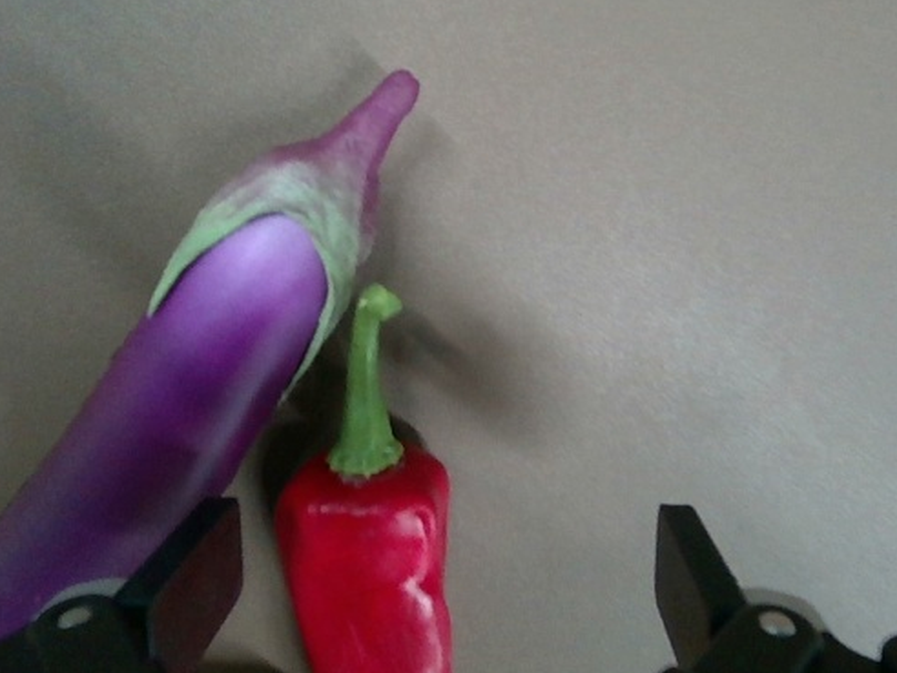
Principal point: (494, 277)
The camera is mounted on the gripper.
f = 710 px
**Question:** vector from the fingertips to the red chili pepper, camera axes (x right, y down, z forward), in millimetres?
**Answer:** (-18, 8, -2)

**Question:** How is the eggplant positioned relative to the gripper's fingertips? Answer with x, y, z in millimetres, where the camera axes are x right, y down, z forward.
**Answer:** (-51, -35, -27)

